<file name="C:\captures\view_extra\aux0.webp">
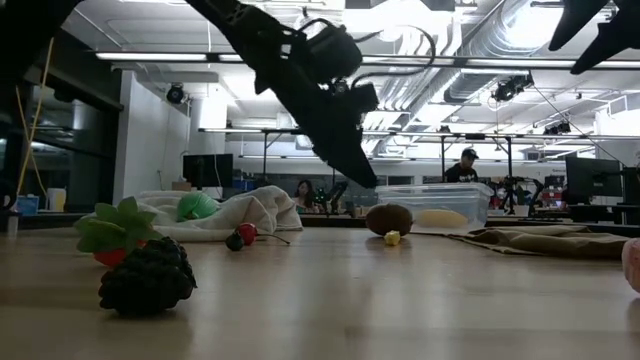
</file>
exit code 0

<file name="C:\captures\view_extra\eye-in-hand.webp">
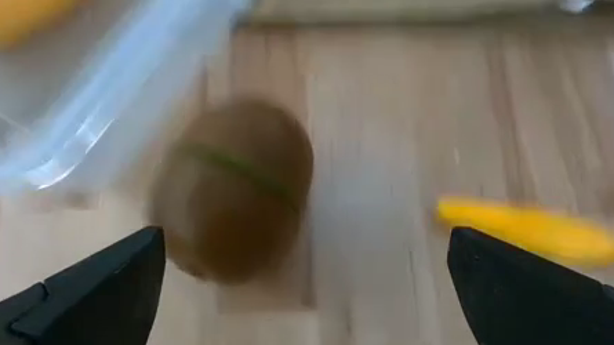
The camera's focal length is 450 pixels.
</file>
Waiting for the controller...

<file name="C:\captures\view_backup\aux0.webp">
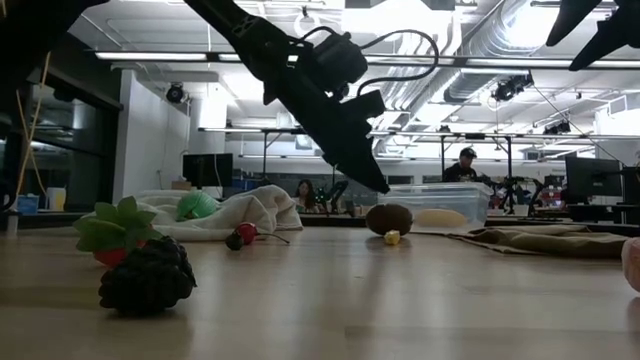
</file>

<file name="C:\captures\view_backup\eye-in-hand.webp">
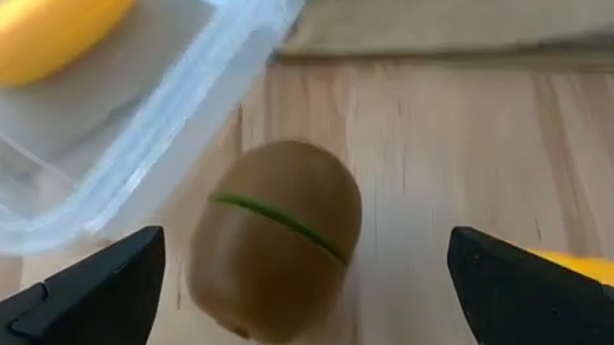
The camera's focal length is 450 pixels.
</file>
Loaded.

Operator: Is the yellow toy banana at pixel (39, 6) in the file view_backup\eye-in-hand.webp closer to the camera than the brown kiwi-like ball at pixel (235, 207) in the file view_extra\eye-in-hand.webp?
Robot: No
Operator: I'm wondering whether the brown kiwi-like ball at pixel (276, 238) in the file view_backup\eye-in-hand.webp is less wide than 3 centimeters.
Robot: No
